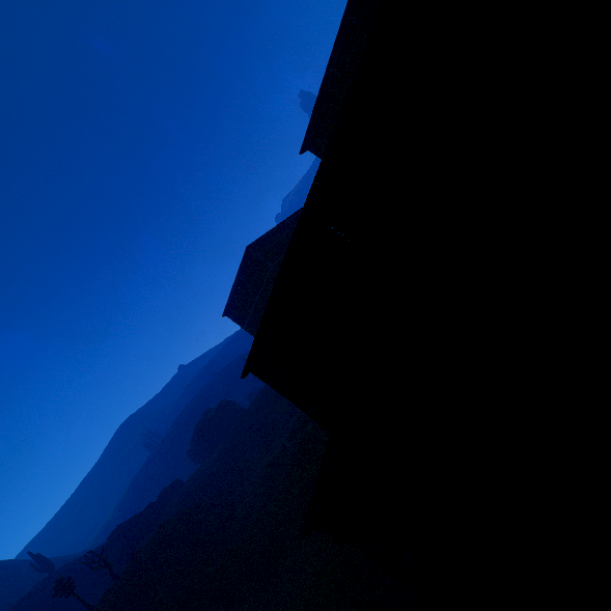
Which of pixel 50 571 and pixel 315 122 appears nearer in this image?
pixel 315 122

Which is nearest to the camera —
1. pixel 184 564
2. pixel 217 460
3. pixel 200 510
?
pixel 184 564

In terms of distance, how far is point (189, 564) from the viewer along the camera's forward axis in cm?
2205

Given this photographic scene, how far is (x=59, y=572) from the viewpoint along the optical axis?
4088cm

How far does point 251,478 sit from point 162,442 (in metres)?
48.3

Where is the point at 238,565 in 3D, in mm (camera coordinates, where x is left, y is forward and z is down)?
(3971, 19779, 15672)

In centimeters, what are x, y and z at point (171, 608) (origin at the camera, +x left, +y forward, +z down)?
(749, 1875, 1718)

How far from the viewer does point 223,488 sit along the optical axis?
121 feet

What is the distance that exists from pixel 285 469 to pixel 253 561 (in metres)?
5.90

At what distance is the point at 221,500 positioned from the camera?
33.0 meters

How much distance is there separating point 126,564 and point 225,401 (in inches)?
912

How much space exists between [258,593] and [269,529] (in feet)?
9.60

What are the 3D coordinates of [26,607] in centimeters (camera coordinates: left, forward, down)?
(3017, 3661, 3297)

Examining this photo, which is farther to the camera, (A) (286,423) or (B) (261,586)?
(A) (286,423)

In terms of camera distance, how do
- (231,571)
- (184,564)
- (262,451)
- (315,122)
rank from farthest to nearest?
(262,451) > (184,564) > (231,571) > (315,122)

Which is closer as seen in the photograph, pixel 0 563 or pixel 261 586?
pixel 261 586

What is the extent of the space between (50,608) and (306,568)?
41.0 m

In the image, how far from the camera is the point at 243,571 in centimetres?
1922

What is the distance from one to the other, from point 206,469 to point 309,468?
28530 millimetres

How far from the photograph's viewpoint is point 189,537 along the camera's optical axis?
2497cm

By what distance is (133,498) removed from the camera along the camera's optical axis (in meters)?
71.8

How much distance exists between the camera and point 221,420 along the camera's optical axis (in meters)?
52.2

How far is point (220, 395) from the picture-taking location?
74.1 m
